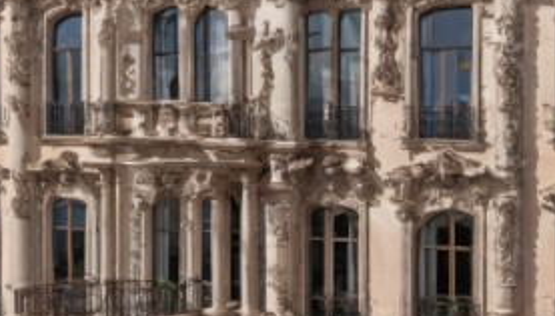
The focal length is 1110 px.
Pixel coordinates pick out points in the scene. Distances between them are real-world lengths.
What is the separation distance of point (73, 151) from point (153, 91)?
2.16m

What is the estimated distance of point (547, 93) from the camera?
67.8 ft

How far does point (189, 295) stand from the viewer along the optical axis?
22630 mm

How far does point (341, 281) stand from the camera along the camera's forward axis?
73.0ft

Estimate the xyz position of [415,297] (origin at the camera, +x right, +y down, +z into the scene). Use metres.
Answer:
(2.68, 2.70, 21.57)

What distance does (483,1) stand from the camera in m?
20.9

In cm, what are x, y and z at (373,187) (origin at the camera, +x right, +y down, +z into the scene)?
(188, 57, 2170)

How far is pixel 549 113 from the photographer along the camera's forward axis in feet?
67.7

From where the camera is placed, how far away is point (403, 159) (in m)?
21.5

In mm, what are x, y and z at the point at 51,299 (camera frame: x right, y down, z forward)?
(-4672, 2912, 23027)

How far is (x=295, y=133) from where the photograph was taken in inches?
867

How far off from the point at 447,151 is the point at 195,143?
16.3ft

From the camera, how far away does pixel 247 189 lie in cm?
2201

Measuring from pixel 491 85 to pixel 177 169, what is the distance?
21.0ft

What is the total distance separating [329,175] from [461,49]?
357 centimetres

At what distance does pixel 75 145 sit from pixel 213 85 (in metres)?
3.31

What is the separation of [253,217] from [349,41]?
400cm

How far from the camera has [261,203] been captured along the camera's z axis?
2227 cm
